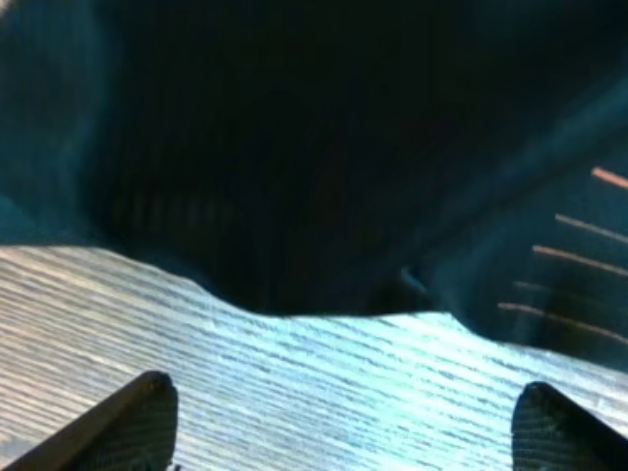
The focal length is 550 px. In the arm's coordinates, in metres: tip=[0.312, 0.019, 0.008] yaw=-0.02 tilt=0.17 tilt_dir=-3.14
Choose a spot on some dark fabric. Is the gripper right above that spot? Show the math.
Dark fabric: at (378, 155)
Where the gripper would land: (359, 338)
Error right in the picture ≈ 0.002 m
Error up in the picture ≈ 0.041 m
Picture right, in the arm's axes = (cos(yaw), sin(yaw)) = (cos(-0.02), sin(-0.02)) = (1.000, -0.020)
Picture up, in the arm's axes = (-sin(yaw), cos(yaw)) = (0.020, 1.000)
Move = error right · picture right + error up · picture up = 0.002 · (1.000, -0.020) + 0.041 · (0.020, 1.000) = (0.003, 0.041) m
New position = tip + move = (0.312, 0.019) + (0.003, 0.041) = (0.315, 0.060) m
Length of the move = √(0.003² + 0.041²) = 0.041 m
Lined up (within 0.02 m)? 0.041 ≥ 0.02, so no
